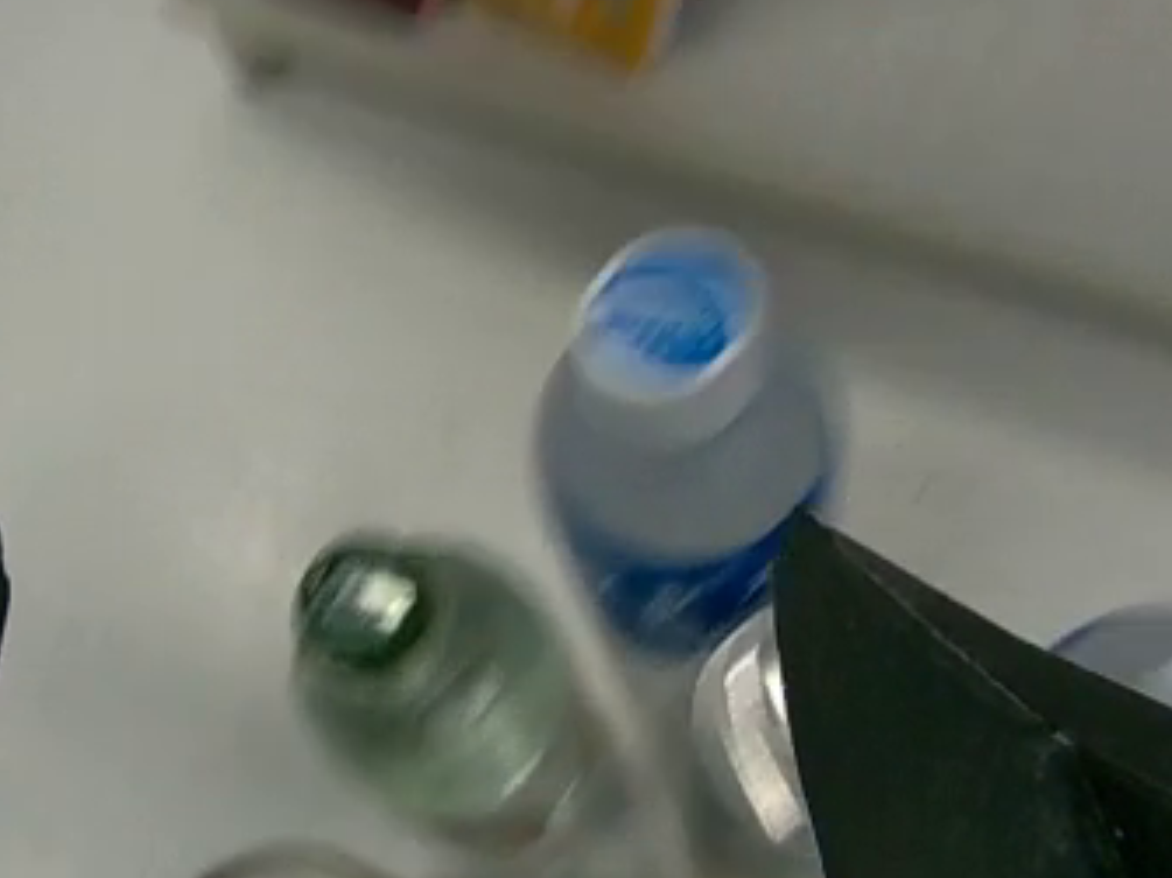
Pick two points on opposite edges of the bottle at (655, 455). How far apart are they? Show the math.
True size ≈ 6.0 cm
Edges: (550, 511), (810, 375)
Size in the image = √((810 − 550)² + (511 − 375)²) = 293 px
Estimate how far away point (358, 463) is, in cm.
47.8
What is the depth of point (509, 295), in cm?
49.5
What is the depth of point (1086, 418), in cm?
43.1
